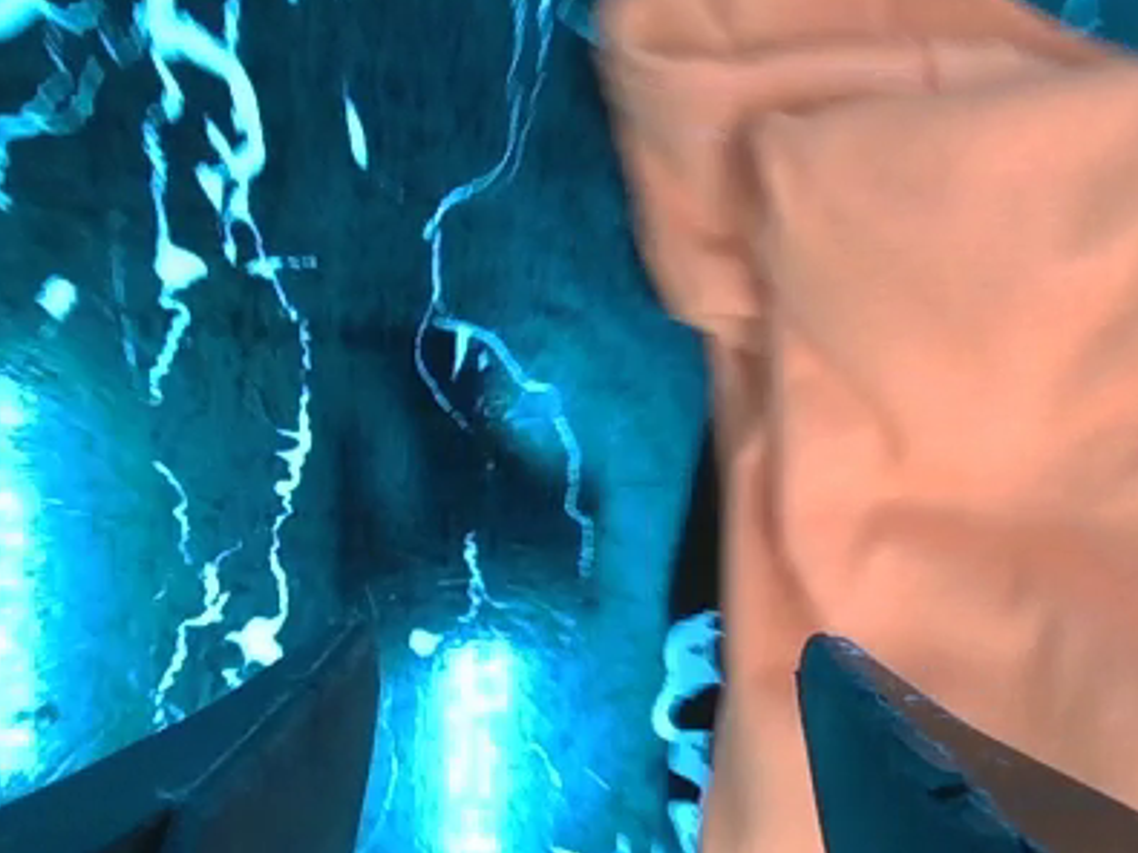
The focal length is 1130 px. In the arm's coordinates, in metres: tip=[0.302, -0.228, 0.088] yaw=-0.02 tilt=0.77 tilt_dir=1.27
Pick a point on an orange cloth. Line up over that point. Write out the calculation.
Orange cloth: at (1113, 358)
Spot straight below the gripper: (492, 566)
Error right in the image ≈ 0.106 m
Error up in the image ≈ 0.043 m
Image right, in the arm's axes = (cos(yaw), sin(yaw)) = (cos(-0.02), sin(-0.02)) = (1.000, -0.020)
Image up, in the arm's axes = (-sin(yaw), cos(yaw)) = (0.020, 1.000)
Move = error right × image right + error up × image up = 0.106 × (1.000, -0.020) + 0.043 × (0.020, 1.000) = (0.107, 0.041) m
Target = tip + move = (0.302, -0.228) + (0.107, 0.041) = (0.409, -0.187) m
Length of the move = √(0.107² + 0.041²) = 0.115 m
Lined up already (within 0.02 m)? 0.115 ≥ 0.02, so no
